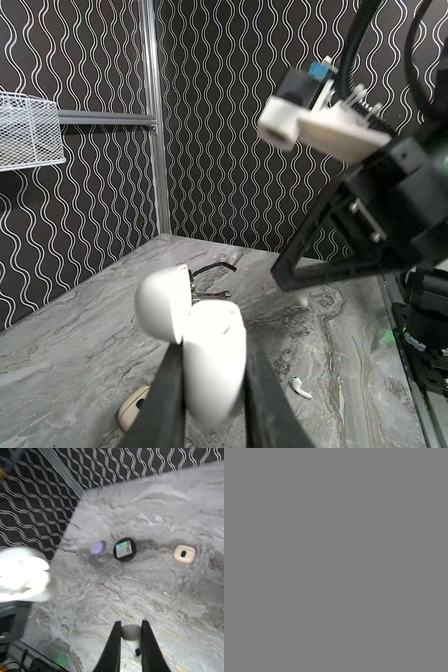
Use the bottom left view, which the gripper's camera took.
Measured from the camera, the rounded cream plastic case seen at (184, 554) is 31 cm away.
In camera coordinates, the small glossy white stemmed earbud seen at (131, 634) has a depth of 7 cm.
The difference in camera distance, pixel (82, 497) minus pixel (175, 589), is 44 cm.
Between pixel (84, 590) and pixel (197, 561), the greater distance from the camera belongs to pixel (84, 590).
